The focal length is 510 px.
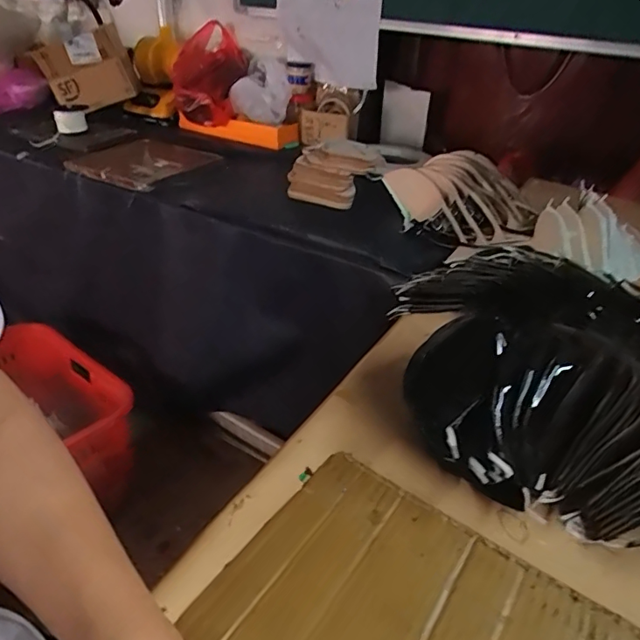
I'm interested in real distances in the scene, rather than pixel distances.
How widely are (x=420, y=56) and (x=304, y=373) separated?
932 mm

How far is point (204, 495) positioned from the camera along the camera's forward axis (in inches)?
54.74

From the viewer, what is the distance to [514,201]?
90.6cm

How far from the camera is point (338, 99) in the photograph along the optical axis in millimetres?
1366

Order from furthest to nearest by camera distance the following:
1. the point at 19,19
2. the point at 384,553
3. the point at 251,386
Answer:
1. the point at 19,19
2. the point at 251,386
3. the point at 384,553

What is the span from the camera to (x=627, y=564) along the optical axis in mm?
375

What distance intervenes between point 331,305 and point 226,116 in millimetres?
763

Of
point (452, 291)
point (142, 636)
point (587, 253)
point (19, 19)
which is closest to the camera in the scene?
point (142, 636)

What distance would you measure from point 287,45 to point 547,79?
2.245 feet

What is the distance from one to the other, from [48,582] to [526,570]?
31.7cm

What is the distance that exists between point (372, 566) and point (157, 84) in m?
1.52

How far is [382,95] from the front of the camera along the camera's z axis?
4.516ft

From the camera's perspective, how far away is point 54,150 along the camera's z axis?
4.077ft

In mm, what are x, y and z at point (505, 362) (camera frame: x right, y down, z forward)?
(174, 40, 476)

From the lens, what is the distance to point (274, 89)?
4.549 feet

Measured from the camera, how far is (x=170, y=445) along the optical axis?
1421 millimetres

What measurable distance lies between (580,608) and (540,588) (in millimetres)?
27

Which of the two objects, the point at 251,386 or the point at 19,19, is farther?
the point at 19,19

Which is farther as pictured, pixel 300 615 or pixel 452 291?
pixel 452 291

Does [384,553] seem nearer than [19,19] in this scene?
Yes

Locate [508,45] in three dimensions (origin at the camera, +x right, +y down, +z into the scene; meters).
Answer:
(0.434, -0.632, 1.173)

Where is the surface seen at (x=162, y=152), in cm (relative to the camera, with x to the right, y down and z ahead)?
(-38.6, -41.0, 124.6)

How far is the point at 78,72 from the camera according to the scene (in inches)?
53.97
